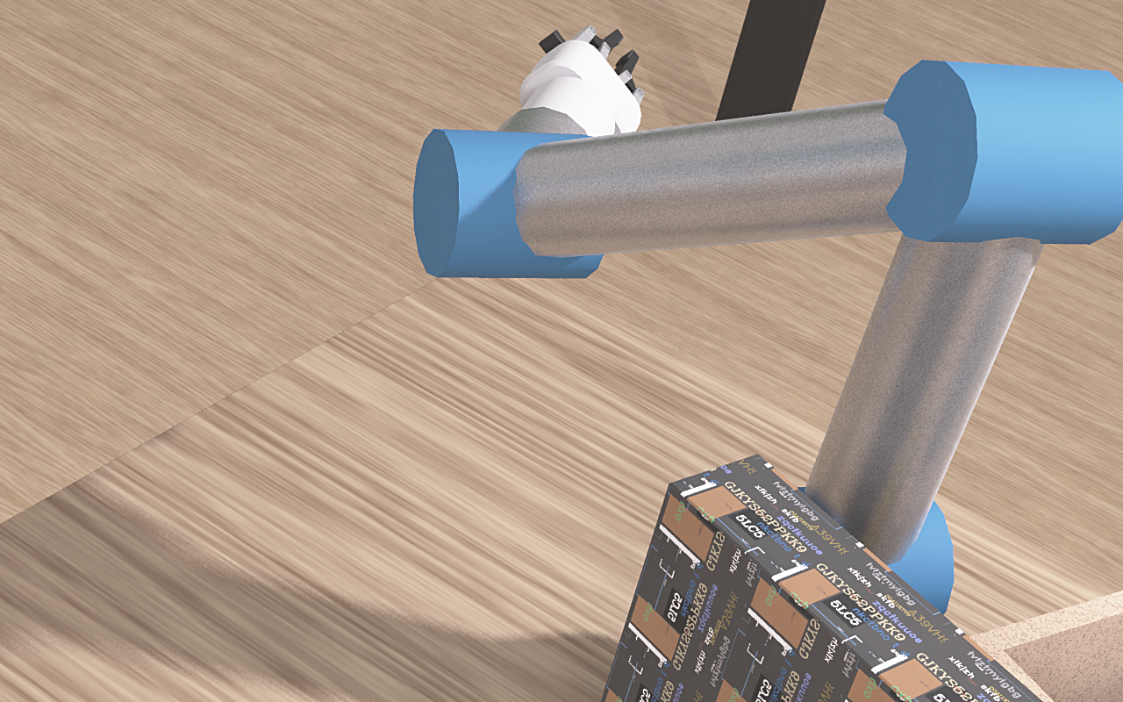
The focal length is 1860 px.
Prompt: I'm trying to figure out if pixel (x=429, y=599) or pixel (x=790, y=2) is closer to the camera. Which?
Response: Pixel (x=429, y=599)

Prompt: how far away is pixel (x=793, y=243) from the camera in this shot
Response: Roughly 11.6 feet

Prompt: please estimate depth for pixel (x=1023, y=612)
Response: Roughly 4.1 feet

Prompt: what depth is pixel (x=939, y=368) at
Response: Roughly 3.0 feet

